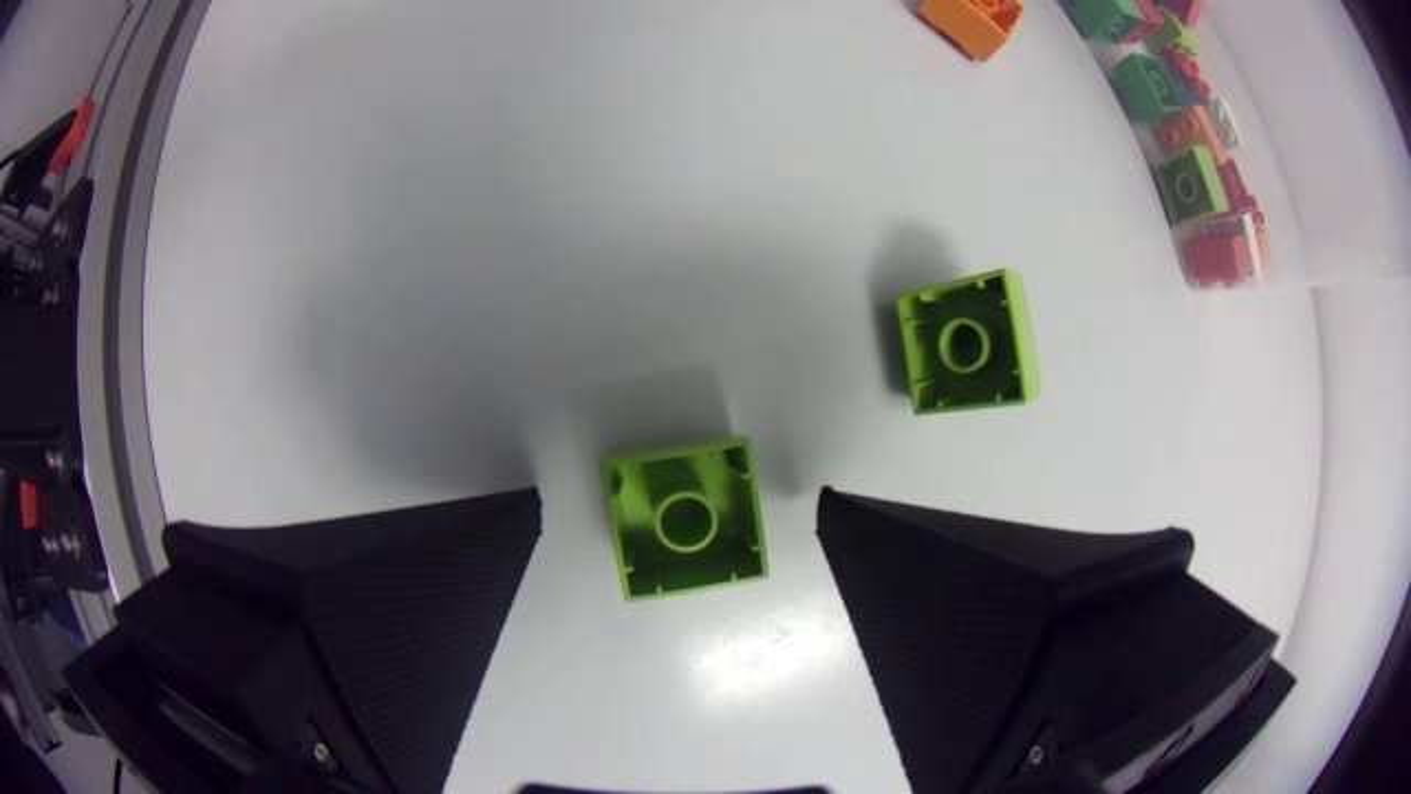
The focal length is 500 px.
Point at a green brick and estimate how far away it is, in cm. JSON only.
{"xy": [677, 488], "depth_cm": 10.9}
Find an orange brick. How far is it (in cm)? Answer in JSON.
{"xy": [977, 23], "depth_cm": 12.2}
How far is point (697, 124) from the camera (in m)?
0.129
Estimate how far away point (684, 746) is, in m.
0.118
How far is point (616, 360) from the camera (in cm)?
12.3
